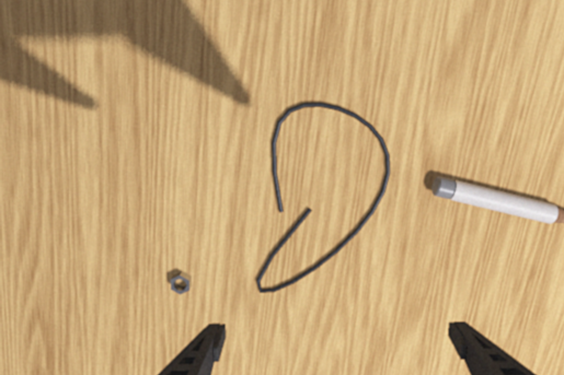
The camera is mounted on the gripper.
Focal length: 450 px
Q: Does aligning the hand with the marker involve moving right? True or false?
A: True.
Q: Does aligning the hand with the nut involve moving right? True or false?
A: False.
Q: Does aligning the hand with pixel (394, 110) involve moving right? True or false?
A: True.
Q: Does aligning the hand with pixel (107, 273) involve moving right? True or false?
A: False.
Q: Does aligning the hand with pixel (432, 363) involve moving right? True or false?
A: True.
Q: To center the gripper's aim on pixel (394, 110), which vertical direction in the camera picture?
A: up
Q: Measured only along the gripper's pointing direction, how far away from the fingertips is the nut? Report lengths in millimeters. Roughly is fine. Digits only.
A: 144
